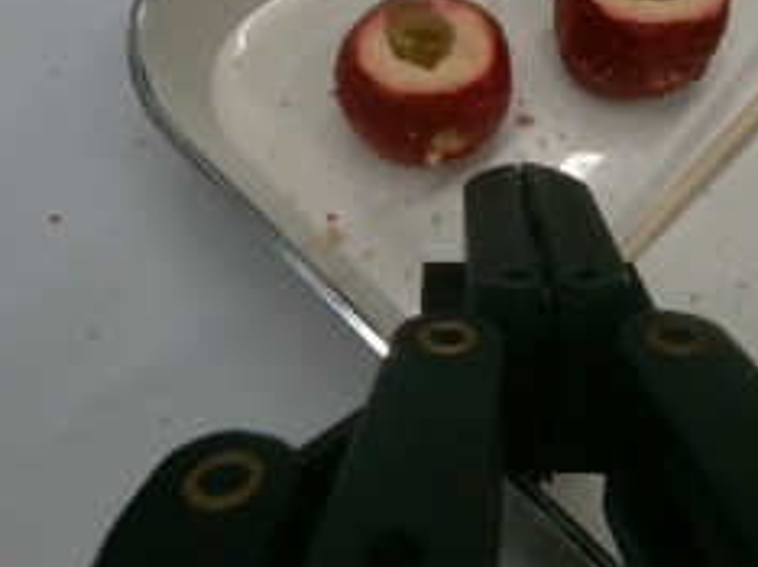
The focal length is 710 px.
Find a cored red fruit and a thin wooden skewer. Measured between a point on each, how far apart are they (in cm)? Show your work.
Cored red fruit: at (422, 69), depth ≈ 10.9 cm
Thin wooden skewer: at (743, 127), depth ≈ 12.7 cm
Offset across the image ≈ 5.8 cm
Depth offset = 12.7 − 10.9 = 1.8 cm
Distance = √(offset across the image² + depth offset²) = √(5.8² + 1.8²) = 6.1 cm
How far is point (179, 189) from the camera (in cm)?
12.1
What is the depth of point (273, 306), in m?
0.11
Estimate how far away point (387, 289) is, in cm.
11.1
